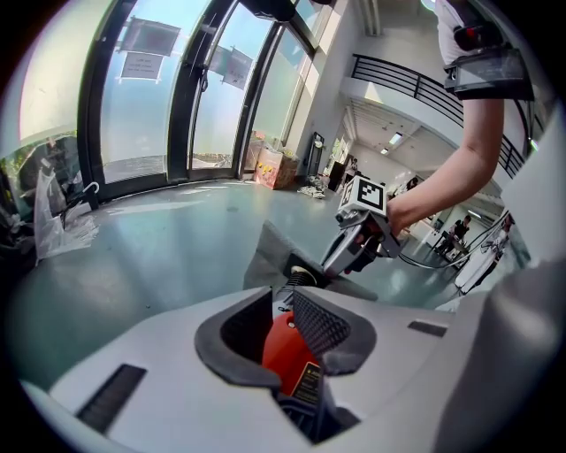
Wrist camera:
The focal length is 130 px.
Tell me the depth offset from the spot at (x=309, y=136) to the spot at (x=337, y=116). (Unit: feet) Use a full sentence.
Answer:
The distance from the camera to the spot at (x=337, y=116) exceeds that to the spot at (x=309, y=136) by 1.4 feet.
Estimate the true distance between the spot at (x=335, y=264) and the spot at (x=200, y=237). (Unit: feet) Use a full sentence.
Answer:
Measured in 3D, the distance from the spot at (x=335, y=264) to the spot at (x=200, y=237) is 2.5 feet.
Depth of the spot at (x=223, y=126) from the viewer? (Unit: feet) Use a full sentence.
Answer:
The distance from the camera to the spot at (x=223, y=126) is 4.3 feet.
